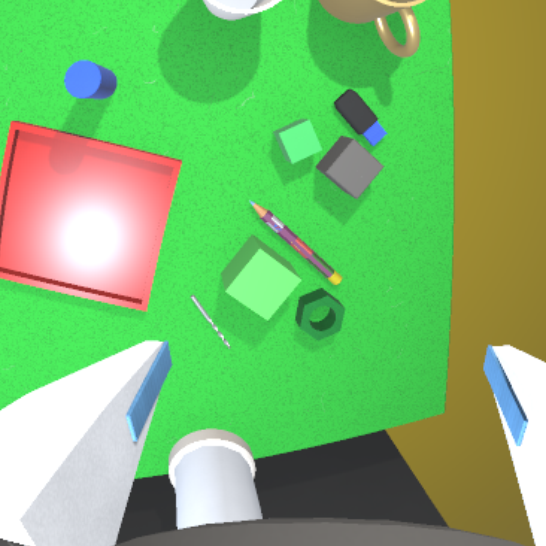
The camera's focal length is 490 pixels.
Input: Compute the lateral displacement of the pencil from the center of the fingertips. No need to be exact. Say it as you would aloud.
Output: three centimetres left
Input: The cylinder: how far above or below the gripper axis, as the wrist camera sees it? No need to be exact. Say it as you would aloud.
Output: seven centimetres up
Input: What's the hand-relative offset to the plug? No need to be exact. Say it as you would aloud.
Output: two centimetres right, three centimetres up, thirty-one centimetres forward
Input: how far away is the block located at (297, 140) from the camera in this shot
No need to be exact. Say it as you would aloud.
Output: thirty-eight centimetres
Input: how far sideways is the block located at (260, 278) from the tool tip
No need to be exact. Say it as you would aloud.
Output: six centimetres left
